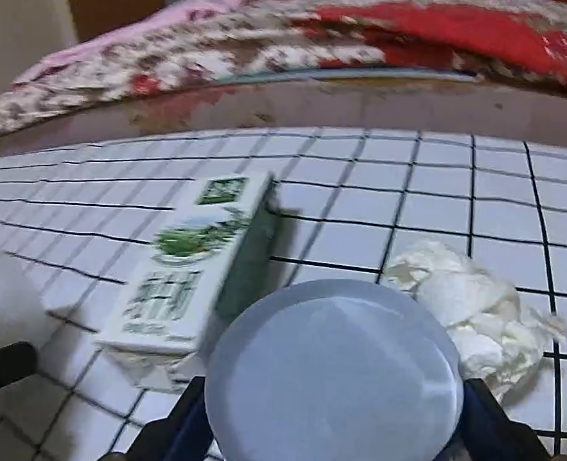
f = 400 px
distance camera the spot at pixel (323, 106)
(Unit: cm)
39.7 centimetres
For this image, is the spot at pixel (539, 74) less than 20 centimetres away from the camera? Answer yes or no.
No
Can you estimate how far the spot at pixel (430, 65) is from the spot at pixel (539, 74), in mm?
107 millimetres
